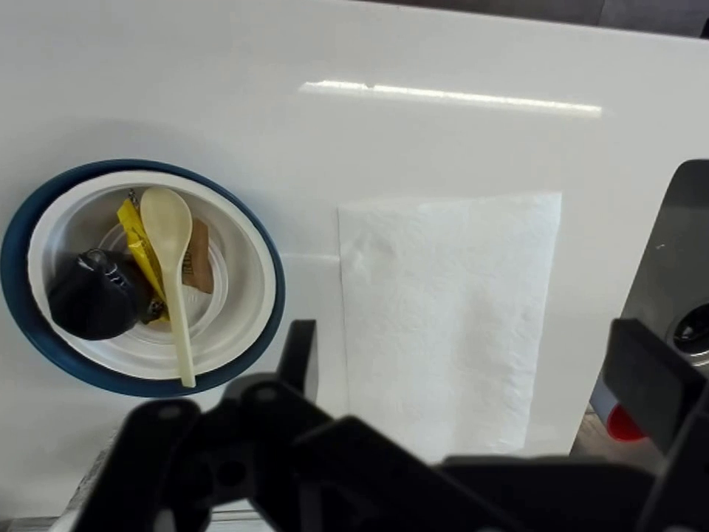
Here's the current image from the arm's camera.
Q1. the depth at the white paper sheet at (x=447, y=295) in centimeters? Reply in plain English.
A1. The white paper sheet at (x=447, y=295) appears at a camera distance of 46.2 cm.

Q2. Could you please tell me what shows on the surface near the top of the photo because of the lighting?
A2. A bright, streak-like reflection

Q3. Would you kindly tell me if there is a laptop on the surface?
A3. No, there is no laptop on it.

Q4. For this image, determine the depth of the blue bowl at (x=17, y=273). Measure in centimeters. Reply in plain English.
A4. Measured from the camera, the blue bowl at (x=17, y=273) is 34.7 cm away.

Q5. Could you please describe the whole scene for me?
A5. A glossy white counter is seen from above, with nested bowls on the left holding a pale spoon, a yellow wrapper, a brown packet and a shiny black item. A white paper sheet lies near the middle, and part of a metal sink shows at the right. Dark gripper parts cover the bottom of the view.

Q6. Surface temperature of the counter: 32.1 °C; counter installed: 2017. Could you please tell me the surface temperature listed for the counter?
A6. 32.1 °C

